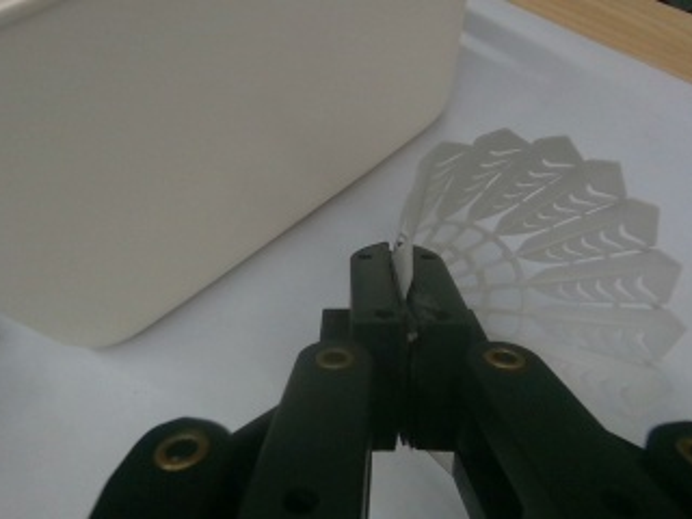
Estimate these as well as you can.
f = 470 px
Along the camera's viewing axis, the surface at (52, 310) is 17.4 cm out.
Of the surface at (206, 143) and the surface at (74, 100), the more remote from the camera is the surface at (206, 143).
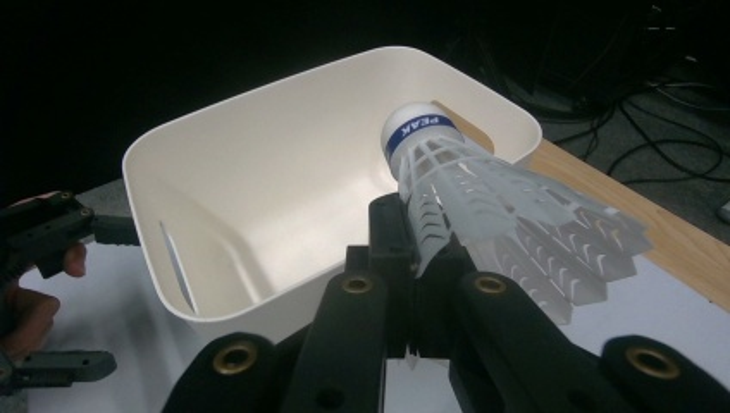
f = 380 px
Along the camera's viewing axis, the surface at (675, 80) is 164.9 cm out.
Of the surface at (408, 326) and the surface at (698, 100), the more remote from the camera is the surface at (698, 100).
